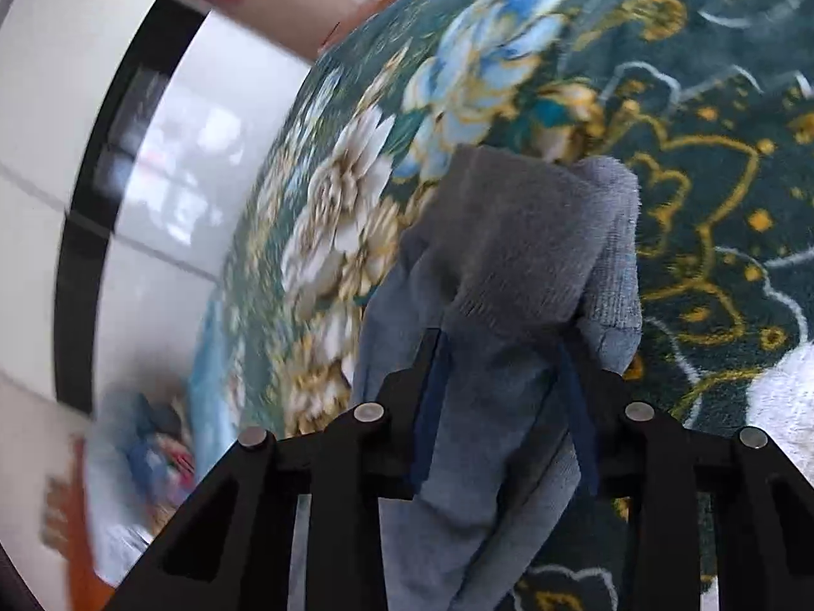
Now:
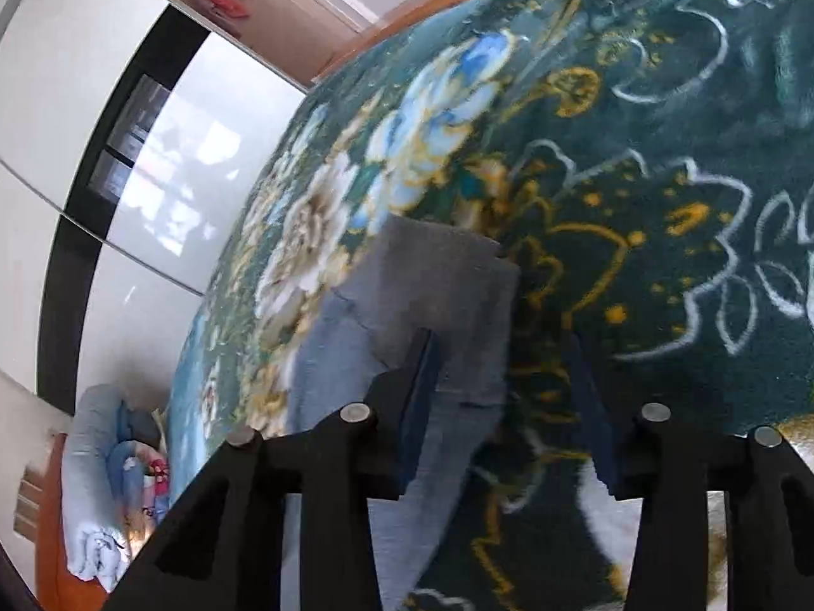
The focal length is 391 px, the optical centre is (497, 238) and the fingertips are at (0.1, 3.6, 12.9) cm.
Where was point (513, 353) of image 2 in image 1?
[644, 276]
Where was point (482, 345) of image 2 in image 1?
[603, 272]
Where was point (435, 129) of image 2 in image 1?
[491, 65]
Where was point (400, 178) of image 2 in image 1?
[455, 118]
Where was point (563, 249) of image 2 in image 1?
[685, 163]
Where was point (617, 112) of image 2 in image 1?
[710, 35]
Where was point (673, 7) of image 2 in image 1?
out of view
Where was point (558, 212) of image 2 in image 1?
[671, 128]
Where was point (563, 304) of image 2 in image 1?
[697, 217]
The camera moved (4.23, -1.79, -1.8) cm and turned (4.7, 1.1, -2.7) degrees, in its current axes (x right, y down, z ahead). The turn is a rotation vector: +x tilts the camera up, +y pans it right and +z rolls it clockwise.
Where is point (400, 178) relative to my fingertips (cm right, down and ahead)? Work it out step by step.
Match in image 1: (455, 118)
Lens distortion: small
With the camera's turn undone = (455, 118) rotated by (-4.7, -1.1, 2.7) degrees = (453, 150)
Parallax in x = 453 - 400 = 53 px
Pixels from centre = 453 - 497 = -44 px
Depth = (focal length * move right - pixels from centre * move ahead) / parallax = (391 * 4.23 - (-44) * (-1.8)) / 53 = (1653.93 - 79.2) / 53 = 1574.73 / 53 = 29.7 cm
Right of the camera: about -7.6 cm
Down from the camera: about -4.7 cm
From the fingertips = (right, down, depth) - fingertips = (-7.6, -4.7, 29.7) - (0.1, 3.6, 12.9) = (-7.7, -8.3, 16.8) cm
Is that point where the fingertips would close? no
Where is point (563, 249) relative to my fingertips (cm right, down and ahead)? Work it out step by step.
Match in image 1: (685, 163)
Lens distortion: too large to triangulate
Estimated depth: about 15.0 cm
Right of the camera = (x - centre x) * depth / focal length = (563 - 497) * 15.0 / 391 = 2.5 cm
Down from the camera = (y - centre y) * depth / focal length = (249 - 238) * 15.0 / 391 = 0.4 cm
From the fingertips = (right, down, depth) - fingertips = (2.5, 0.4, 15.0) - (0.1, 3.6, 12.9) = (2.4, -3.2, 2.1) cm
Is that point where the fingertips would close? no
